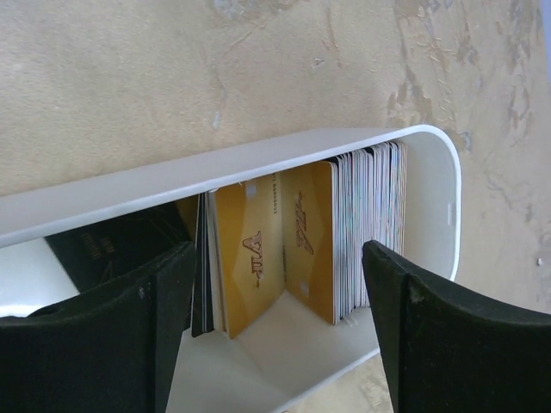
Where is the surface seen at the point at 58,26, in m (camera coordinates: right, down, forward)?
(-0.092, -0.076, 0.137)

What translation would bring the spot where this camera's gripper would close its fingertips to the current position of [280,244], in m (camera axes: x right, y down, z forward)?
(0.000, 0.004, 0.050)

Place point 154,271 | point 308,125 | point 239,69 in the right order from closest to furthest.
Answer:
point 154,271
point 239,69
point 308,125

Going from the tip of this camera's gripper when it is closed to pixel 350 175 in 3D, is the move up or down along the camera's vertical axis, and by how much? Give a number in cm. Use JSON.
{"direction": "up", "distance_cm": 3.3}

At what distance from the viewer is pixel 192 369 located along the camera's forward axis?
0.16 metres

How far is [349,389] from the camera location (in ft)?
0.93

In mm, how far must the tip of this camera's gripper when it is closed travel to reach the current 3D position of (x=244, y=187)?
37

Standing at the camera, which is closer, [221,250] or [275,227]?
[221,250]

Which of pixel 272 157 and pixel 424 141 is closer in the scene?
pixel 272 157

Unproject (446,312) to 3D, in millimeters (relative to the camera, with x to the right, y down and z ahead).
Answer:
(37, 23, 75)

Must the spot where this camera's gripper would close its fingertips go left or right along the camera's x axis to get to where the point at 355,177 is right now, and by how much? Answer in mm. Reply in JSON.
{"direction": "right", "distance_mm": 36}

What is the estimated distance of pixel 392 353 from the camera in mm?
112

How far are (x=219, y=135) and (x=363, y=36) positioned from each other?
0.384 ft

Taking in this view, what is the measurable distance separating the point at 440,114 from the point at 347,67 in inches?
4.02

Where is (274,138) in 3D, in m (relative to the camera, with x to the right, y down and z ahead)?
(-0.004, -0.041, 0.194)

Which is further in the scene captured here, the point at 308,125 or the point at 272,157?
the point at 308,125

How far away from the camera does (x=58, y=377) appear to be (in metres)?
0.06

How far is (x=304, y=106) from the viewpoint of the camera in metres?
0.20

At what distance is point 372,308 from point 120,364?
9.4cm

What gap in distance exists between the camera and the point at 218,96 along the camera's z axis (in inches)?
6.94

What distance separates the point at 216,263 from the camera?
0.16 m

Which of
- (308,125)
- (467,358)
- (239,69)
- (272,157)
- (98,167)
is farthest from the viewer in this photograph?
(308,125)

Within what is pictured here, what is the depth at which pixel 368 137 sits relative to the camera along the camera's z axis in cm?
13.1

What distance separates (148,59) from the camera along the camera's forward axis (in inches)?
6.16

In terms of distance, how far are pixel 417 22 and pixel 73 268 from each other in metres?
0.26

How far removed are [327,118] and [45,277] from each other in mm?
174

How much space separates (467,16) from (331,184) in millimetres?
216
